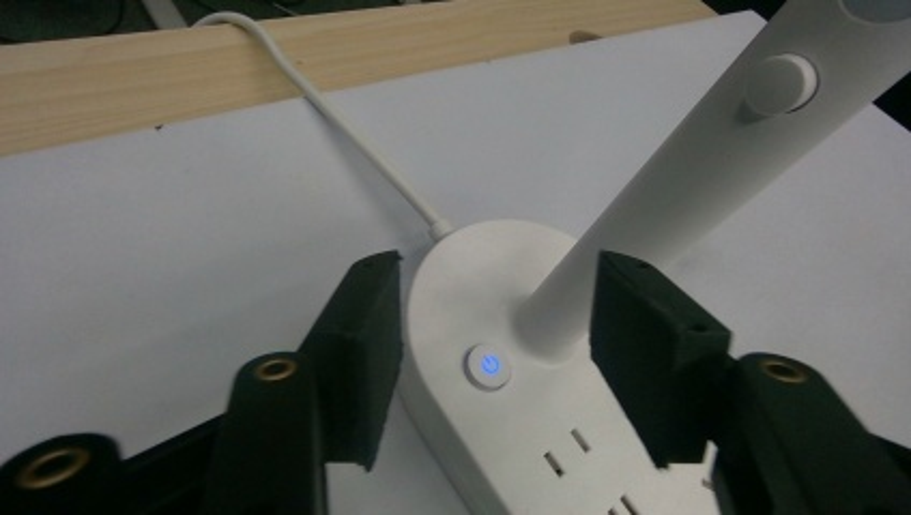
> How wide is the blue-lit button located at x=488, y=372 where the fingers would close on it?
1.6 centimetres
